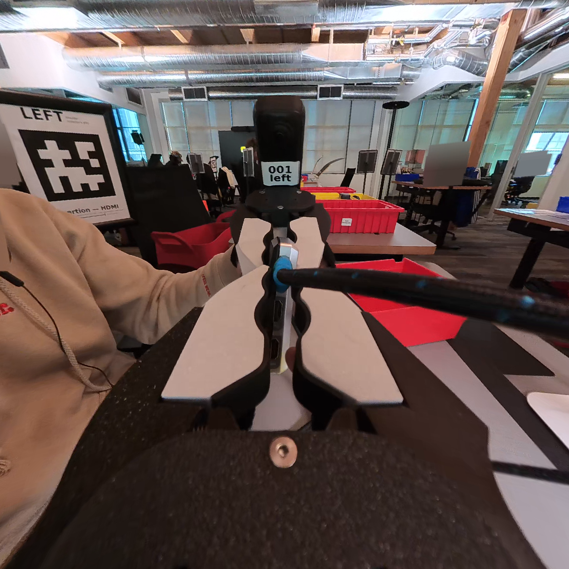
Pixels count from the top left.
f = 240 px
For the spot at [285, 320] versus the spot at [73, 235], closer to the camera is the spot at [285, 320].
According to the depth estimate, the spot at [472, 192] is 309.9 cm from the camera.
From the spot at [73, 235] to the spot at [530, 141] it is 681.0 cm.
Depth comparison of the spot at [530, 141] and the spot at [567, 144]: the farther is the spot at [530, 141].
